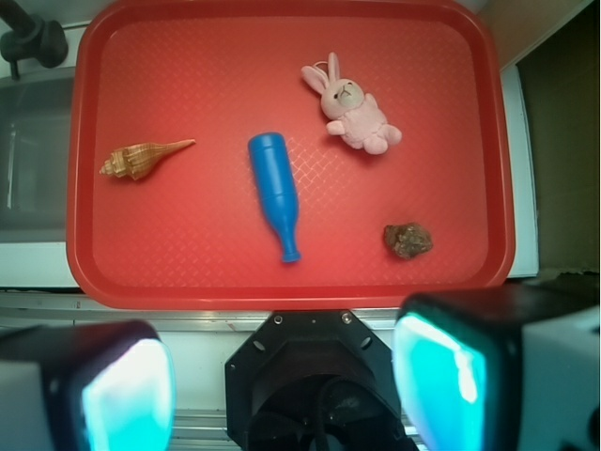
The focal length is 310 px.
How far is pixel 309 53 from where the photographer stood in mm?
299

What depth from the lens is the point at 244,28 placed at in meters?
0.30

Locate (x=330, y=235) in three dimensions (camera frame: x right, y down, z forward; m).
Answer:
(0.041, 0.005, 0.286)

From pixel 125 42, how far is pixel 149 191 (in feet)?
0.52

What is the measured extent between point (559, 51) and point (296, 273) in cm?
31.7

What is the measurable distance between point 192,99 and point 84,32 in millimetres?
137

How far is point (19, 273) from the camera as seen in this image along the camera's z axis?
28.7 centimetres

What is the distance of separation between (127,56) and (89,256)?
20.2 centimetres

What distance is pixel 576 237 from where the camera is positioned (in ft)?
0.83

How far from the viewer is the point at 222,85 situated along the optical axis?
0.974 feet

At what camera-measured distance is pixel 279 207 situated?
0.856 ft

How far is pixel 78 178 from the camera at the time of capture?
0.908 ft

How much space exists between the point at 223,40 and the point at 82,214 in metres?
0.22

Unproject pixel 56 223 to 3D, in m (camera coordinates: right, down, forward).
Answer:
(-0.224, -0.007, 0.291)

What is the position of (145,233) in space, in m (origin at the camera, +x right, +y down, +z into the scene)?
(-0.131, 0.003, 0.285)

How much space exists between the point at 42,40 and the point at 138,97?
0.12 metres

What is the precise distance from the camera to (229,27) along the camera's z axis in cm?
30.1

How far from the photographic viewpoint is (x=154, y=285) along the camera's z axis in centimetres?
28.2
